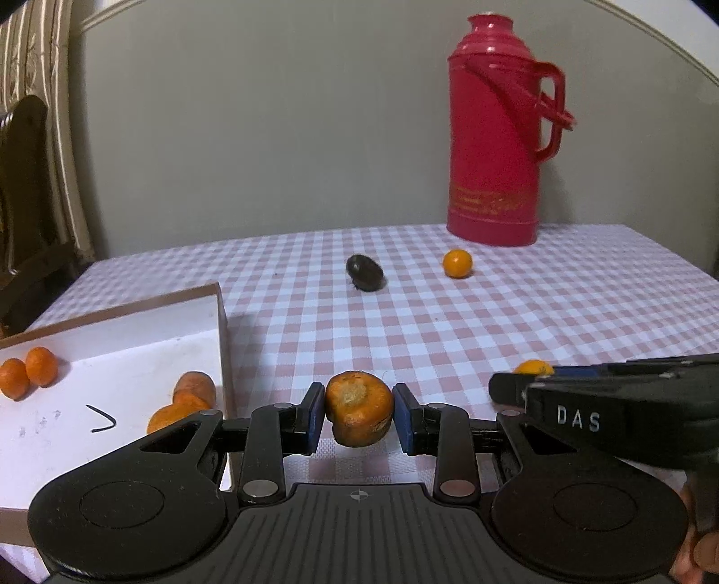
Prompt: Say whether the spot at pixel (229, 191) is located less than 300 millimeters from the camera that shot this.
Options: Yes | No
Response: No

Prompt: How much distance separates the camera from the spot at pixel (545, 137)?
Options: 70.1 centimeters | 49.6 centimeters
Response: 49.6 centimeters

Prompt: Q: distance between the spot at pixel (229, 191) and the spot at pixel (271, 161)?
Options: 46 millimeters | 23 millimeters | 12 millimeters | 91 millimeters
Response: 91 millimeters

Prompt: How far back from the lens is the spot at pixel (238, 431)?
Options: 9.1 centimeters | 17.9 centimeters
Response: 9.1 centimeters

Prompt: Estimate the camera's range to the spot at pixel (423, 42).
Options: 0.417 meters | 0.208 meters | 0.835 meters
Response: 0.417 meters

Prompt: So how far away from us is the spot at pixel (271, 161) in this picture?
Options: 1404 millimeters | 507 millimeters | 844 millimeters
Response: 507 millimeters

